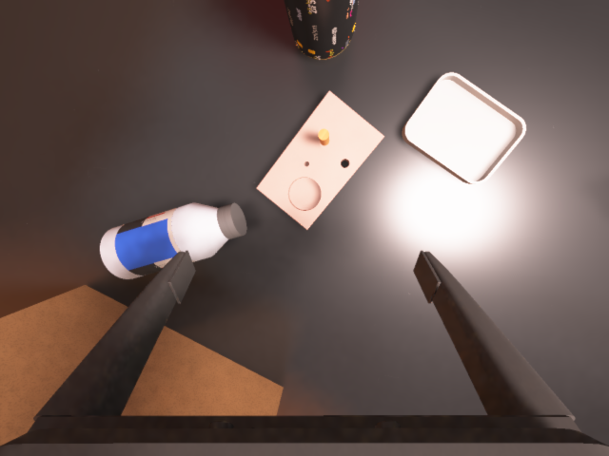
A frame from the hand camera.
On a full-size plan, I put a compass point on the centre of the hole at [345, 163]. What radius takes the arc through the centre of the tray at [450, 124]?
10cm.
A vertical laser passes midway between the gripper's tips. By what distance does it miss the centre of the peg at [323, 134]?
7cm.
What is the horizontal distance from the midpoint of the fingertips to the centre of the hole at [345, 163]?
6cm.
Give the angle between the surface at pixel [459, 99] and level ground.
0°.
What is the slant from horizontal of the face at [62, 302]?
90°.
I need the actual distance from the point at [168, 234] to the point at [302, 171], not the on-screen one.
12cm.
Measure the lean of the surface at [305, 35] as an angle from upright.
0°.
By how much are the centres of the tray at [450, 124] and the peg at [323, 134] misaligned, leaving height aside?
11cm.
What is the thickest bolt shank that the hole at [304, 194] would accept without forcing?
3cm.
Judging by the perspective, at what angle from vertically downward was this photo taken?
11°.
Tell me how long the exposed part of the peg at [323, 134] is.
3cm.
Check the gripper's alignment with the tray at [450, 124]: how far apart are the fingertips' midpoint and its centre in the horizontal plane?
14cm.
